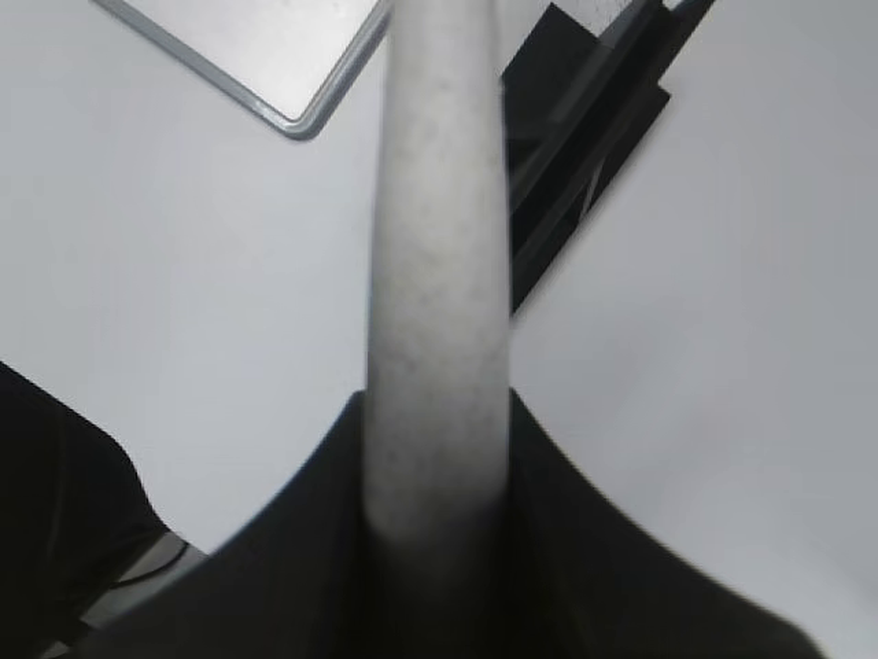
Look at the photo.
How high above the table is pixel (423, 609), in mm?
284mm

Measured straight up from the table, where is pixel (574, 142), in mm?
123mm

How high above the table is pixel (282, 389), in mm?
0mm

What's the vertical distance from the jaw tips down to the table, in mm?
244mm

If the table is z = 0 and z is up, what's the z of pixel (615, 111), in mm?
126mm

